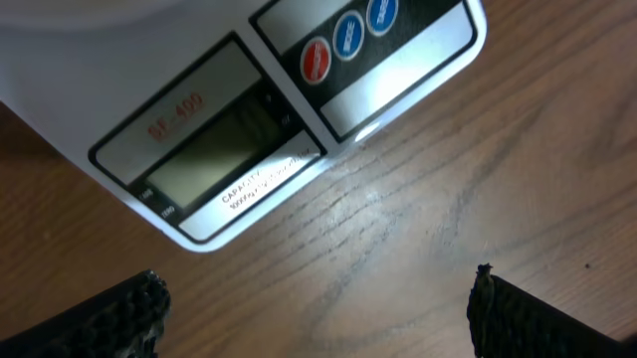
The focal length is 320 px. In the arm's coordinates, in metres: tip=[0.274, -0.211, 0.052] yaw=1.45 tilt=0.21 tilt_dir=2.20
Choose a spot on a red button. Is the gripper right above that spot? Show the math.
Red button: pixel (317, 53)
Going straight down, the gripper lands at: (297, 209)
Error right in the image ≈ 0.006 m
Error up in the image ≈ 0.069 m
Image right, in the arm's axes = (cos(yaw), sin(yaw)) = (cos(1.45), sin(1.45)) = (0.121, 0.993)
Image up, in the arm's axes = (-sin(yaw), cos(yaw)) = (-0.993, 0.121)
Move = error right * image right + error up * image up = 0.006 * (0.121, 0.993) + 0.069 * (-0.993, 0.121) = (-0.068, 0.014) m
Target = tip + move = (0.274, -0.211) + (-0.068, 0.014) = (0.206, -0.197) m
Length of the move = sqrt((-0.068)^2 + 0.014^2) = 0.069 m
Lined up (within 0.02 m)? 0.069 >= 0.02, so no
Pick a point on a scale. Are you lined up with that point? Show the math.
Scale: pixel (204, 102)
Going straight down, the gripper lands at: (297, 209)
Error right in the image ≈ -0.033 m
Error up in the image ≈ 0.051 m
Image right, in the arm's axes = (cos(yaw), sin(yaw)) = (cos(1.45), sin(1.45)) = (0.121, 0.993)
Image up, in the arm's axes = (-sin(yaw), cos(yaw)) = (-0.993, 0.121)
Move = error right * image right + error up * image up = -0.033 * (0.121, 0.993) + 0.051 * (-0.993, 0.121) = (-0.055, -0.027) m
Target = tip + move = (0.274, -0.211) + (-0.055, -0.027) = (0.219, -0.238) m
Length of the move = sqrt((-0.055)^2 + (-0.027)^2) = 0.061 m
Lined up (within 0.02 m)? 0.061 >= 0.02, so no
